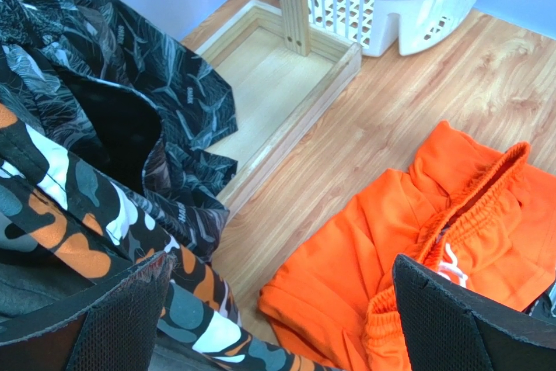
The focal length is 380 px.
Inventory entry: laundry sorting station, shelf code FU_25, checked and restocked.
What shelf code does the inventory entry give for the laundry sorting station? FU_25
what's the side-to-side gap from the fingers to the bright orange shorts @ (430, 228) 18.7 cm right.
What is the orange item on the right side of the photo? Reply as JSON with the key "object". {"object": "shorts"}
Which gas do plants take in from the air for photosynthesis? Plants take in carbon dioxide for photosynthesis.
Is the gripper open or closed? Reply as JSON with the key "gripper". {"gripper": "open"}
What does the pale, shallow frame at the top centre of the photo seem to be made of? Wood
